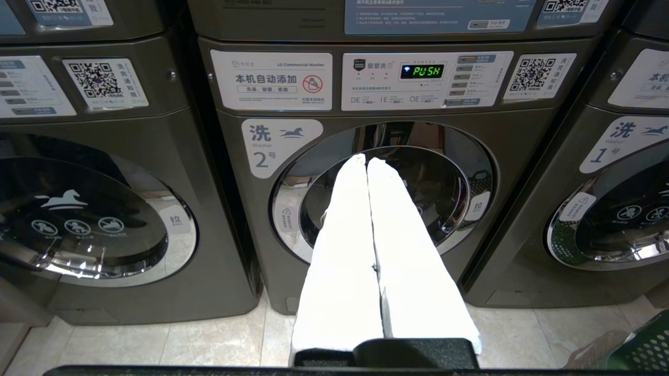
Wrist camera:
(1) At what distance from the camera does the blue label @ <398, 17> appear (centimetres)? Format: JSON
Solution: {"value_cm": 49.1}
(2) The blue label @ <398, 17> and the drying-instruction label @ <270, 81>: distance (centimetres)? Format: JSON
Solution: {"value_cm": 22.0}
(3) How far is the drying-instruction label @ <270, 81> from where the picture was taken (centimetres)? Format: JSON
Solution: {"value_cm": 56.0}
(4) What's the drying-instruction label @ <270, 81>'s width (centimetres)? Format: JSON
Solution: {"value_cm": 10.0}
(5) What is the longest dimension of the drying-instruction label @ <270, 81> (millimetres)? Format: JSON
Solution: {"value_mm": 189}
